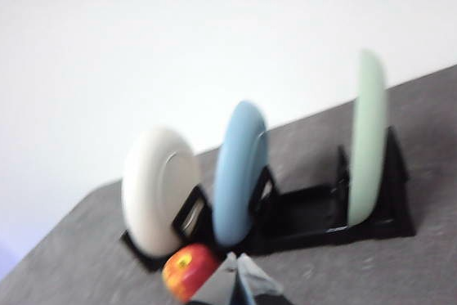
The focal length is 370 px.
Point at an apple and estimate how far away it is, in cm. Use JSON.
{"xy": [192, 265], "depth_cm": 44.2}
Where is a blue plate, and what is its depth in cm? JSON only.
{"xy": [243, 154], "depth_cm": 40.8}
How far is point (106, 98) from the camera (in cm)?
92.2
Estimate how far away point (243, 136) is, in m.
0.410
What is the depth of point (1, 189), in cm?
121.7
